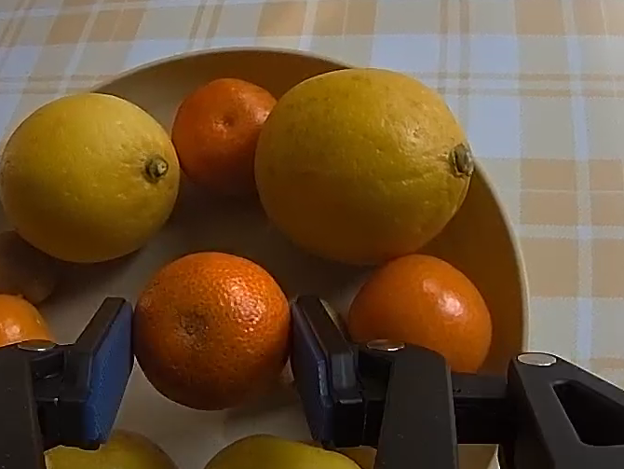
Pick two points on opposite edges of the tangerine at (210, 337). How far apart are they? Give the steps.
Actual size: about 3.2 cm
Opposite edges: (205, 408), (217, 253)
Size in the image = sqrt((217 - 205)^2 + (408 - 253)^2) = 155 px
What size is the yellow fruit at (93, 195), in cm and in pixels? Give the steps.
Actual size: about 5.2 cm
Opposite edges: (62, 99), (114, 257)
Size in the image = sqrt((114 - 62)^2 + (257 - 99)^2) = 166 px
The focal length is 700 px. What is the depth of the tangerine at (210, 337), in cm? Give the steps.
Depth = focal length * actual size / size in the image = 700 * 3.2 / 155 = 14.5 cm
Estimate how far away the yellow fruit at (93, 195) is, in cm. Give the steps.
Depth = focal length * actual size / size in the image = 700 * 5.2 / 166 = 21.9 cm
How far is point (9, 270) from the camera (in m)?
0.22
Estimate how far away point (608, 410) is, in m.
0.07
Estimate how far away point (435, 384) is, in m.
0.09
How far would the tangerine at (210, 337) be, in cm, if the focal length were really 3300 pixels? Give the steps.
Depth = focal length * actual size / size in the image = 3300 * 3.2 / 155 = 68.1 cm
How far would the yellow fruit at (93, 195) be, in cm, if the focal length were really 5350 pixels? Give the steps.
Depth = focal length * actual size / size in the image = 5350 * 5.2 / 166 = 167.6 cm
